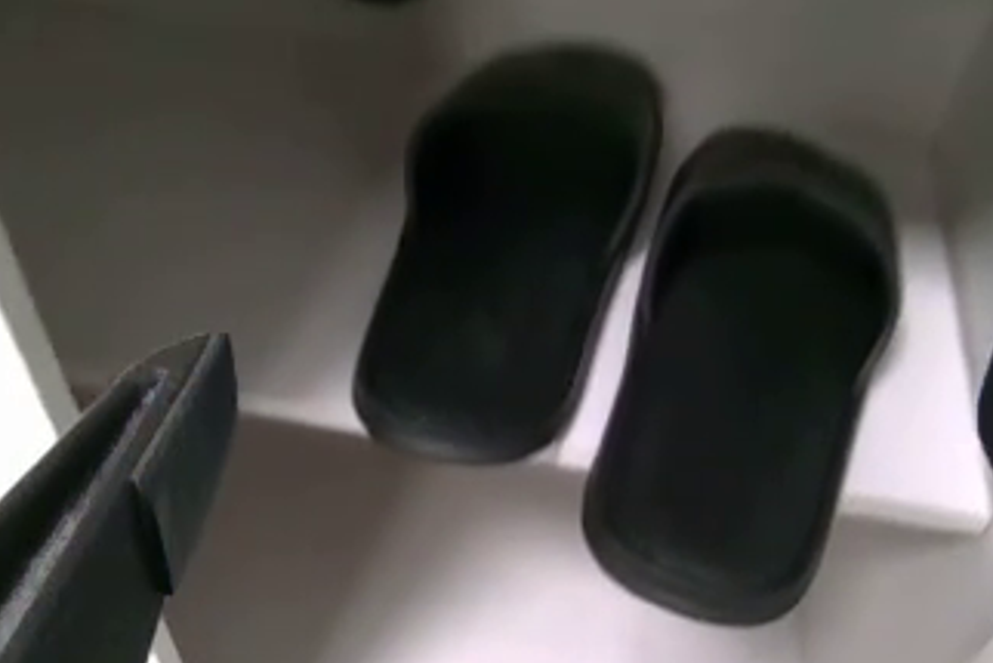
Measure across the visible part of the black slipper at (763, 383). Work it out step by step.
True size ≈ 7.5 cm
Endpoints: (635, 343), (858, 413)
Size in the image = √((858 − 635)² + (413 − 343)²) = 234 px
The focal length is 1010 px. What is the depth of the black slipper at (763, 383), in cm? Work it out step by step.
Distance = focal length × true size / size in the image = 1010 × 7.5 / 234 = 32.4 cm
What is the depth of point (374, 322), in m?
0.336
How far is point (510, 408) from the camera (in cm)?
31.5
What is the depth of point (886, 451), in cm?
33.6
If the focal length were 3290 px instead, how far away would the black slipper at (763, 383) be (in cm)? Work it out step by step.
Distance = focal length × true size / size in the image = 3290 × 7.5 / 234 = 105.4 cm
